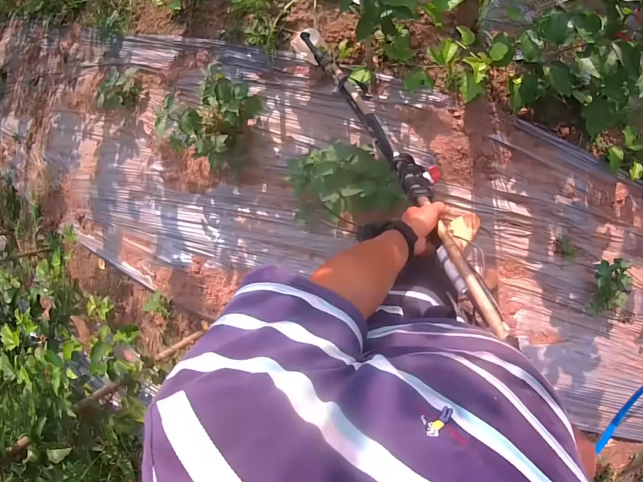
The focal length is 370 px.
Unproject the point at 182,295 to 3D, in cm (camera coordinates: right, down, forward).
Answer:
(-58.2, 22.6, 145.1)

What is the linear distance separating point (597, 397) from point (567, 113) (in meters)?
1.09

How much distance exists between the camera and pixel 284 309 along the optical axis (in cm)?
29.4

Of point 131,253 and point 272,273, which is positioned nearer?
point 272,273

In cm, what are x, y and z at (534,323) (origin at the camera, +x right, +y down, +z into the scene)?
(73.6, 30.3, 112.4)

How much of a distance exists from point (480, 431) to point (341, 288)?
0.23 metres

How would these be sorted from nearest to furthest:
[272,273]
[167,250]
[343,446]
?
[343,446]
[272,273]
[167,250]

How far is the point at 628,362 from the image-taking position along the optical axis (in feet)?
3.21

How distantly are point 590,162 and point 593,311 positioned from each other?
1.788ft

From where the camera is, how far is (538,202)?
1112 millimetres

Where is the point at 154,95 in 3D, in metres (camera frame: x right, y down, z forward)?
(-0.793, -0.641, 1.484)

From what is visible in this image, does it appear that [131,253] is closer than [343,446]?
No

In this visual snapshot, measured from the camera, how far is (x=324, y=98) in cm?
128.2

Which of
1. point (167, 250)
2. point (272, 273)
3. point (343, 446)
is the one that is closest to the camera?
point (343, 446)

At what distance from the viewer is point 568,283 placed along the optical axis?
3.576 feet

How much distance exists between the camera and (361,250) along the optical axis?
43.6 cm

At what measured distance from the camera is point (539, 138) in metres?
1.09

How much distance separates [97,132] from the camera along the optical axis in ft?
5.26

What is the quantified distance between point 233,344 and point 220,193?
1.25 m

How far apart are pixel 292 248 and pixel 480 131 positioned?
0.78 meters

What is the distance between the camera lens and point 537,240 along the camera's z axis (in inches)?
45.02

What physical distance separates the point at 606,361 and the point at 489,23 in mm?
1351

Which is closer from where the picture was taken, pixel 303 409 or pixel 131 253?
pixel 303 409
